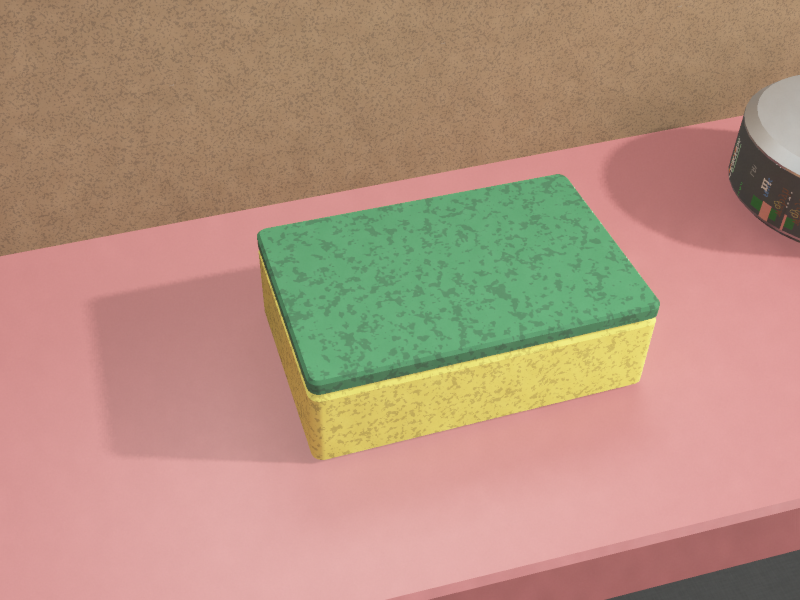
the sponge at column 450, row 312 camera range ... 305mm
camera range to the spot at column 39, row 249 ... 381mm
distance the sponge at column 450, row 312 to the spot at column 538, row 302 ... 28mm
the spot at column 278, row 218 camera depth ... 397mm
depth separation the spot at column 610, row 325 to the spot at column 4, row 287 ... 57mm
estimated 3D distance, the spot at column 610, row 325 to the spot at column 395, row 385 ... 70mm
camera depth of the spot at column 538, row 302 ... 309mm
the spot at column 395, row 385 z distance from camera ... 294mm
